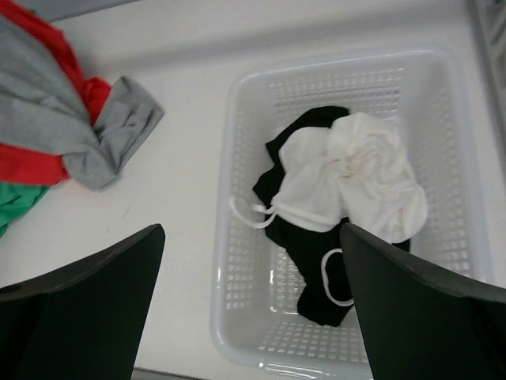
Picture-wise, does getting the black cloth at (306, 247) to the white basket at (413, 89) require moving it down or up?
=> up
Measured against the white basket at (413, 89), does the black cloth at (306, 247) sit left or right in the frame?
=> left
